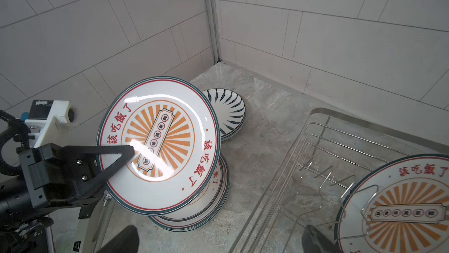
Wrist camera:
Prompt: The gripper must shift which way to line up with the dish rack at <333, 152>, left or right?
Response: Right.

Prompt: What's the along-axis gap between the gripper tips and the dish rack at <333, 152>? Roughly is fine.
Response: About 0.27 m.

